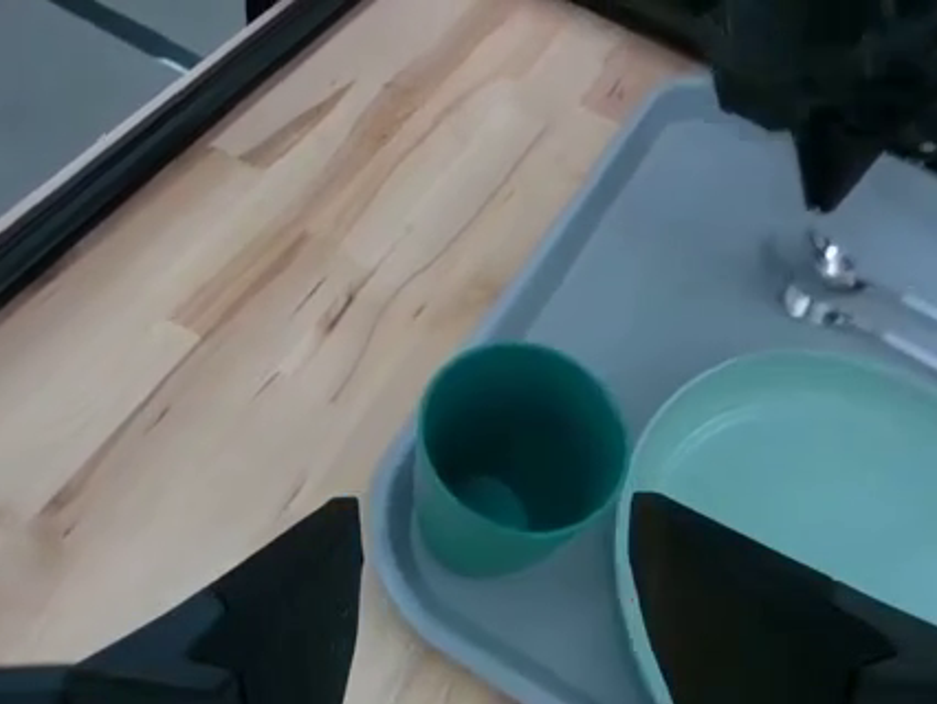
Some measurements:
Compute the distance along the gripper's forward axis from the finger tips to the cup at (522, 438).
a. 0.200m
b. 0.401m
a

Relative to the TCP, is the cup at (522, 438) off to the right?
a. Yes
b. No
a

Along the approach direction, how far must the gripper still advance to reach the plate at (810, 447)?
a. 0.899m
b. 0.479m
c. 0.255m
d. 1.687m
c

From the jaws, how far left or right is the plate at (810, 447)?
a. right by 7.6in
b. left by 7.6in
a

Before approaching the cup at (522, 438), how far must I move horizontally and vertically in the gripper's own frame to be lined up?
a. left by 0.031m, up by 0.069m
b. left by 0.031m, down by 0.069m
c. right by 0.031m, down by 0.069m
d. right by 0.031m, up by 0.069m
c

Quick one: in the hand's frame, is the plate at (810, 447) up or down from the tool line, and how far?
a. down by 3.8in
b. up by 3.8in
a

